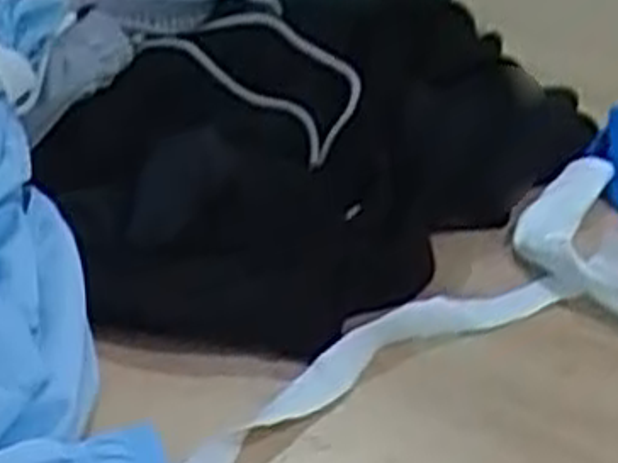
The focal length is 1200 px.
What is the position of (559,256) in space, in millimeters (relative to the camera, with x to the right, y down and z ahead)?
(136, 14, 671)

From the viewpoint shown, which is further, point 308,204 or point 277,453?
point 308,204

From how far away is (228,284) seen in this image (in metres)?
0.629

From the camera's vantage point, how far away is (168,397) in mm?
582

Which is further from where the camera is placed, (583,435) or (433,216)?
(433,216)

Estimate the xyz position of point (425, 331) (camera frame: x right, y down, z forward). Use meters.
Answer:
(0.059, 0.051, 0.617)

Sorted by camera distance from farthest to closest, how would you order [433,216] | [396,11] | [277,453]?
[396,11] → [433,216] → [277,453]

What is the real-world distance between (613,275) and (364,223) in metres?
0.136

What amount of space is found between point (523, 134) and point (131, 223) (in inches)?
9.92

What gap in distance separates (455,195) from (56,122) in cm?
23.2

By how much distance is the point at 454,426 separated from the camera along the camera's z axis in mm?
554

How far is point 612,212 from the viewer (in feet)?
2.365

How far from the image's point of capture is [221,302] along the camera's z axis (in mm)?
628

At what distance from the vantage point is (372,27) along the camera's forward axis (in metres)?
0.827

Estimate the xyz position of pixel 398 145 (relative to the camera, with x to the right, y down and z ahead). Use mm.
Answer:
(52, -50, 719)

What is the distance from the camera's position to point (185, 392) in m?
0.587

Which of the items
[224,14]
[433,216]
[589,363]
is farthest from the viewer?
[224,14]

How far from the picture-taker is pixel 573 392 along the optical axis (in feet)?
1.923

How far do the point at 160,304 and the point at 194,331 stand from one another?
24 mm

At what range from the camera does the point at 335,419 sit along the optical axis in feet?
1.836

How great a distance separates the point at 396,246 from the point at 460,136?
103 millimetres

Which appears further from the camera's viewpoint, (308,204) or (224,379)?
(308,204)

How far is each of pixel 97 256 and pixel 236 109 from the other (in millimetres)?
145
